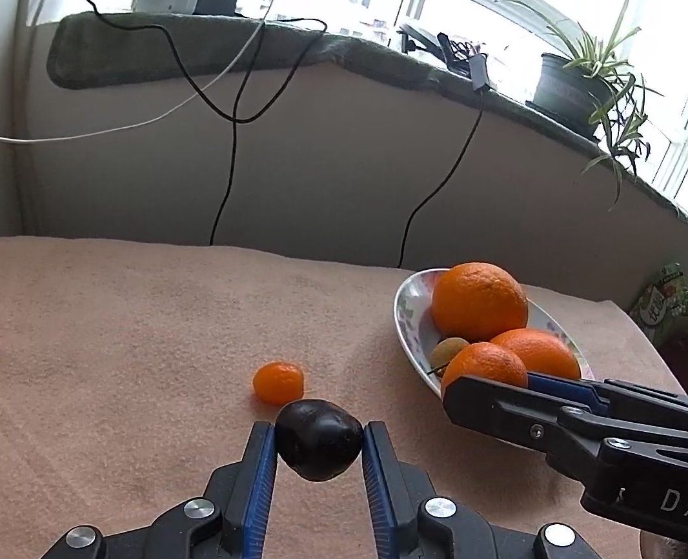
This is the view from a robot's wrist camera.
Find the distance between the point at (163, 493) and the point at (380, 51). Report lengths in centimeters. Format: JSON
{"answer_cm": 44.1}
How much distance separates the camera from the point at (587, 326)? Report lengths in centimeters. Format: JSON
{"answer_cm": 41.1}
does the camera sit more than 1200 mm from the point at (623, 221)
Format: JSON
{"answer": false}
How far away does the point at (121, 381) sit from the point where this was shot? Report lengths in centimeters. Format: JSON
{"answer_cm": 19.2}
